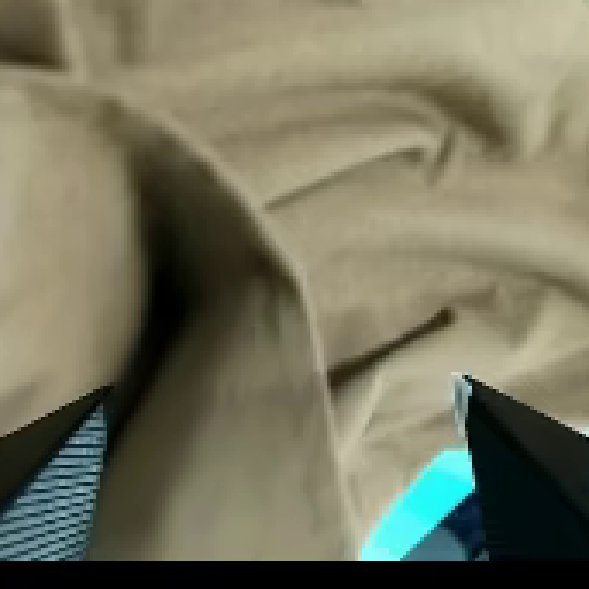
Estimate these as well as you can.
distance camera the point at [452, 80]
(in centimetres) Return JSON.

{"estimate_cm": 33.1}

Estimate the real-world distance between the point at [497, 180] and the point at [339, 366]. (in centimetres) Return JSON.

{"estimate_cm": 11.3}

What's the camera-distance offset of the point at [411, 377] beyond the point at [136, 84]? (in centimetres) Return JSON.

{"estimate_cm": 11.8}

